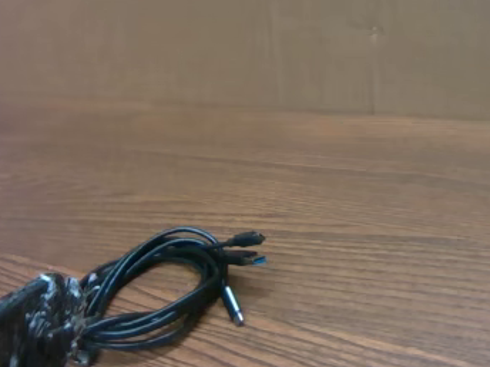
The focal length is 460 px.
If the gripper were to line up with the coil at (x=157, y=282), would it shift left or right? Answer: left
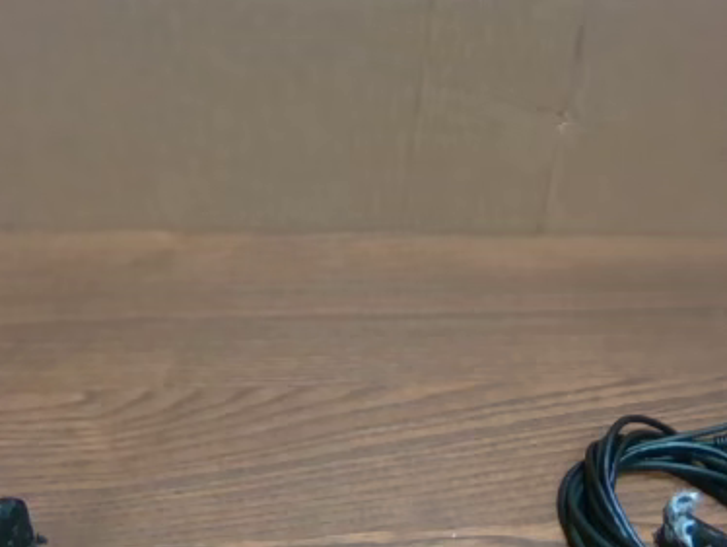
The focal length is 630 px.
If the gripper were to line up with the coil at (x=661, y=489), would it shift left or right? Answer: right
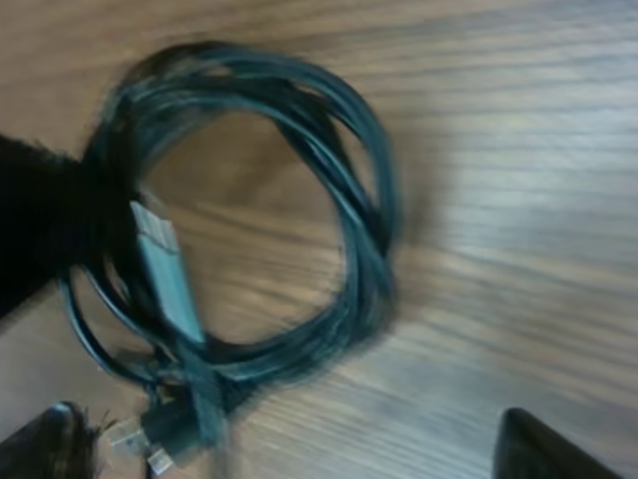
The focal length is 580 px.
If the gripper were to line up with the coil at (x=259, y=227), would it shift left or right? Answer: left
